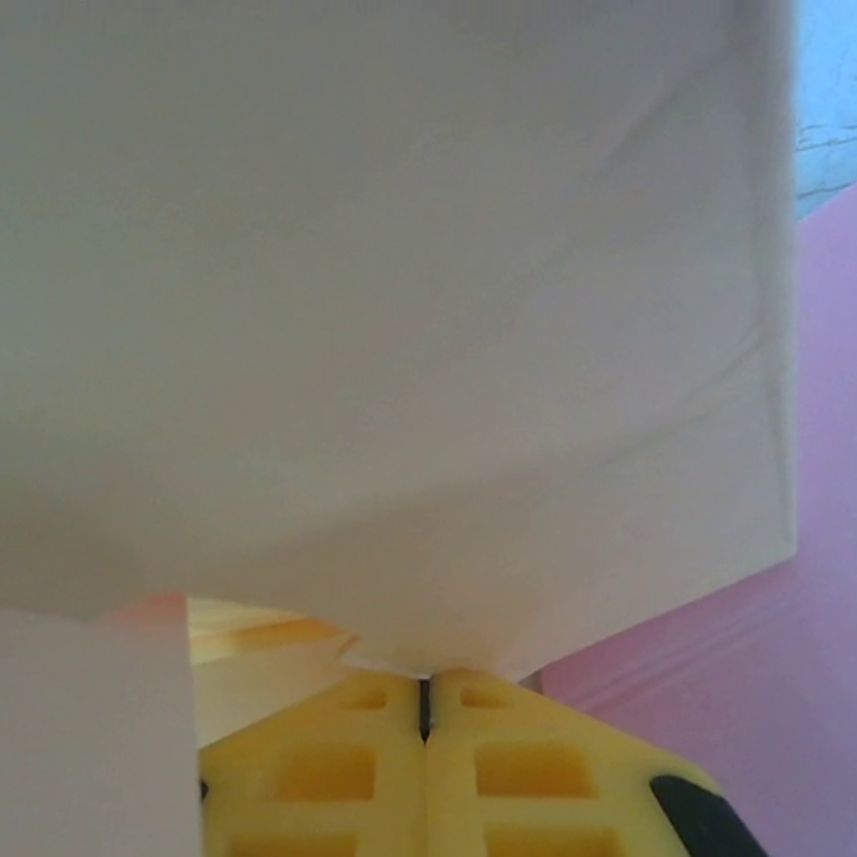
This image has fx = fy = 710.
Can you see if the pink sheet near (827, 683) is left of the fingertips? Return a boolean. False
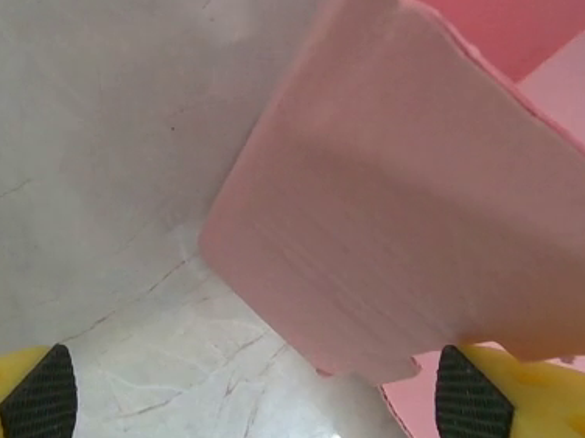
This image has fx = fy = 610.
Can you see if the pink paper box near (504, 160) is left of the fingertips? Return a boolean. False
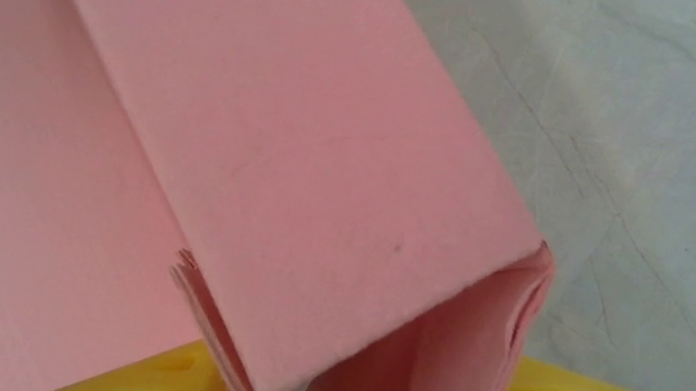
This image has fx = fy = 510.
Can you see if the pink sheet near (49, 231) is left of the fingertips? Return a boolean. True
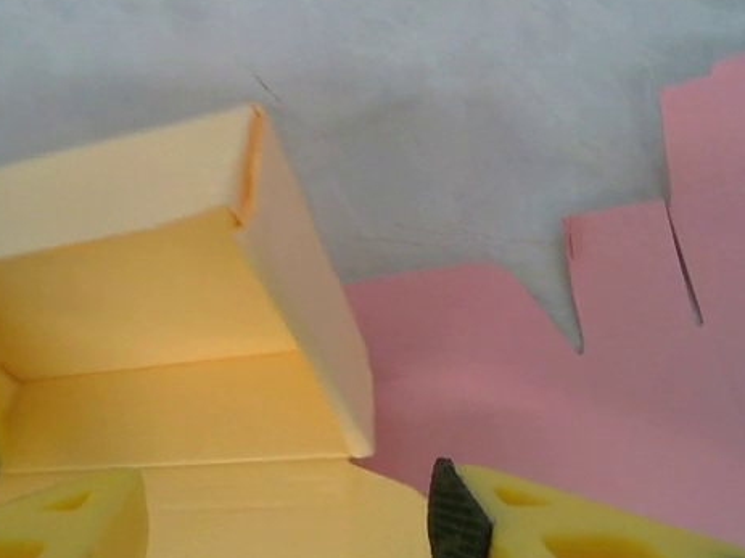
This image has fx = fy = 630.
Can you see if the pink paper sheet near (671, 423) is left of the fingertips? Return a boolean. False
